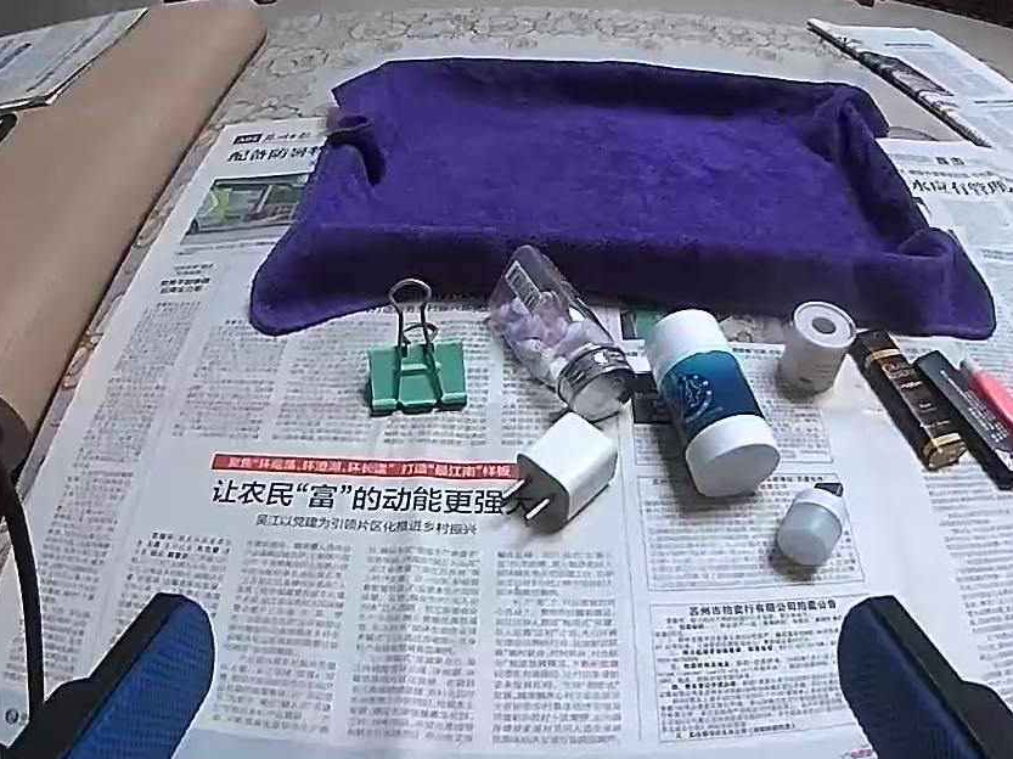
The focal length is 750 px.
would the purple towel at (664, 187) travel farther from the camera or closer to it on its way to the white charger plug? closer
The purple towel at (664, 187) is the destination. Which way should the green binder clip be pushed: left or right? right
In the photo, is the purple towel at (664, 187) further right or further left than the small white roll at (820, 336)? left
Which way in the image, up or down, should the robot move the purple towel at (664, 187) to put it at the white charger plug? down
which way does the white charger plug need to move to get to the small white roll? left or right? right
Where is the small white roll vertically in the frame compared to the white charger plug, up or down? up
